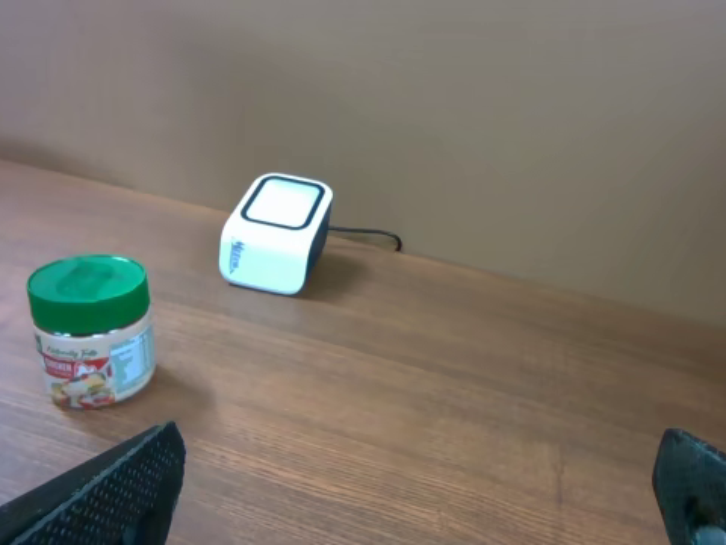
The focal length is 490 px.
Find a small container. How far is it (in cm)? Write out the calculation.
Position in the image: (88, 297)
Edge pixels: (83, 256), (104, 405)
Apparent size = √((104 − 83)² + (405 − 256)²) = 150 px
Physical size ≈ 9.9 cm
Depth = focal length × physical size / apparent size = 490 × 9.9 / 150 = 32.3 cm
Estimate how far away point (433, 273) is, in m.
0.603
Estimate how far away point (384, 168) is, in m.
0.608
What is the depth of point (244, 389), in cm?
36.6
